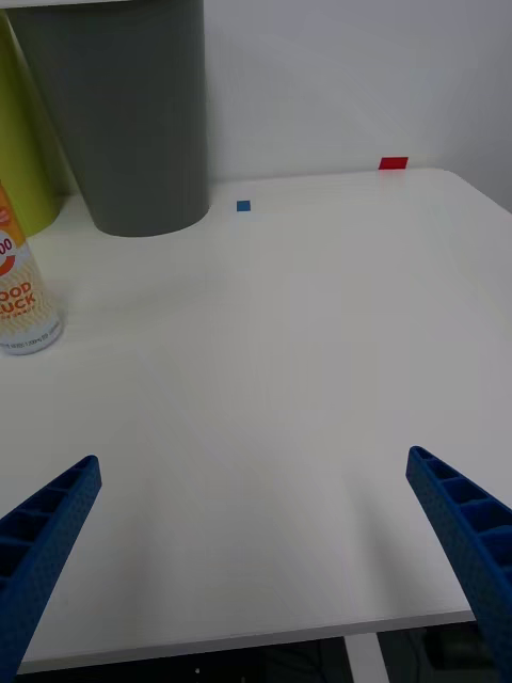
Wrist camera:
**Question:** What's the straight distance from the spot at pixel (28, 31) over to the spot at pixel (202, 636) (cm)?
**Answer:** I get 49.4cm.

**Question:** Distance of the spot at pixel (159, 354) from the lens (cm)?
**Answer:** Around 34.4cm.

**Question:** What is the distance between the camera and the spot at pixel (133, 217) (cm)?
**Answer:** 50.2cm, roughly.

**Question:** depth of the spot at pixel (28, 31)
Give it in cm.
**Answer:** About 37.9cm.

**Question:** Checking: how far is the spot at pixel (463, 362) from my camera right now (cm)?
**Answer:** I'd estimate 32.2cm.

